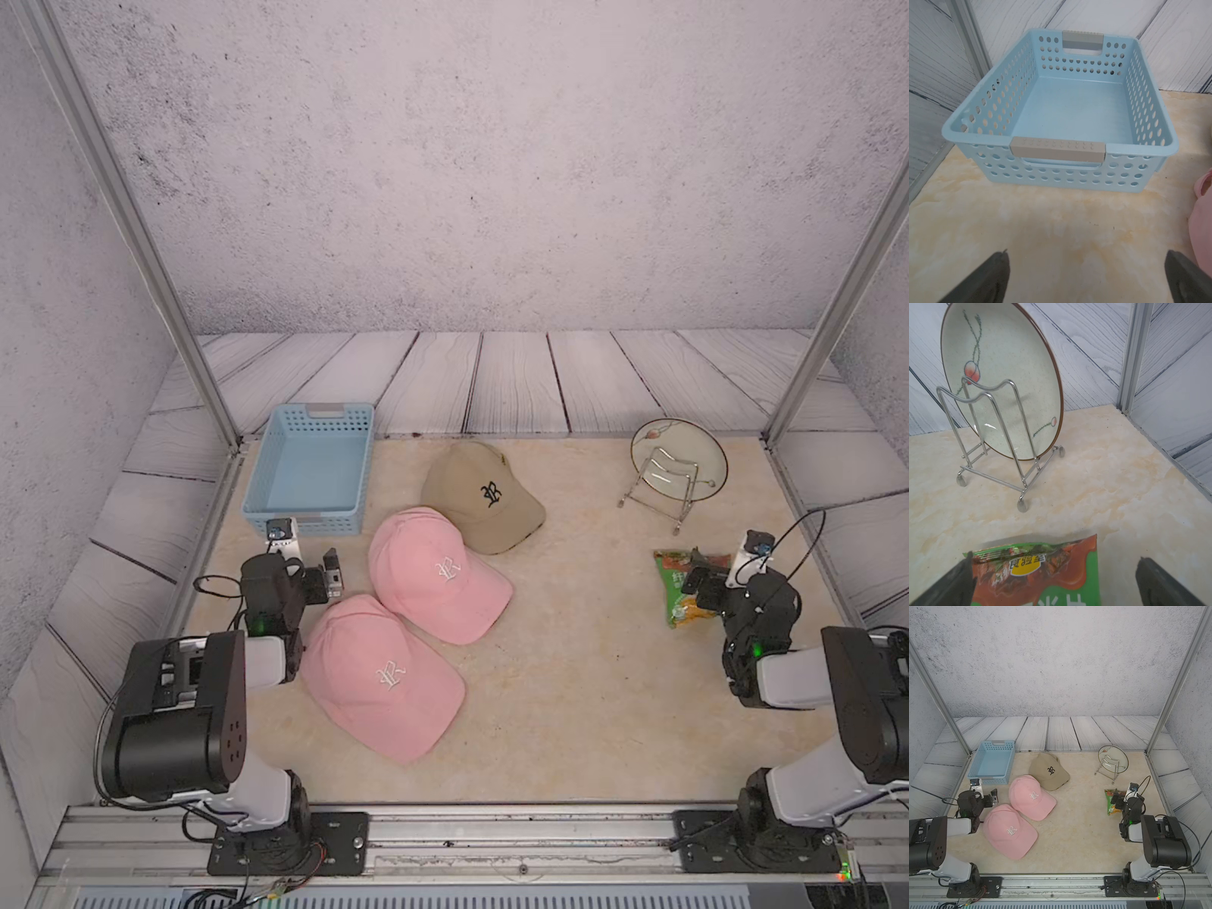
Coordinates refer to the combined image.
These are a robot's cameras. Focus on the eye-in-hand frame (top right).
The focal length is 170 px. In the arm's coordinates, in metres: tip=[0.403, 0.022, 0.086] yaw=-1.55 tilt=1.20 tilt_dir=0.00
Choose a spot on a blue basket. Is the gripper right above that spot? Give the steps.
Blue basket: pixel (1057, 152)
Going straight down, the gripper lands at: (1078, 281)
Error right in the picture ≈ -0.020 m
Error up in the picture ≈ 0.074 m
Picture right, in the arm's axes = (cos(yaw), sin(yaw)) = (cos(-1.55), sin(-1.55)) = (0.021, -1.000)
Picture up, in the arm's axes = (-sin(yaw), cos(yaw)) = (1.000, 0.021)
Move = error right × picture right + error up × picture up = -0.020 × (0.021, -1.000) + 0.074 × (1.000, 0.021) = (0.074, 0.022) m
Goal = tip + move = (0.403, 0.022) + (0.074, 0.022) = (0.477, 0.044) m
Distance to move = √(0.074² + 0.022²) = 0.077 m
Lined up (within 0.02 m)? 0.077 ≥ 0.02, so no
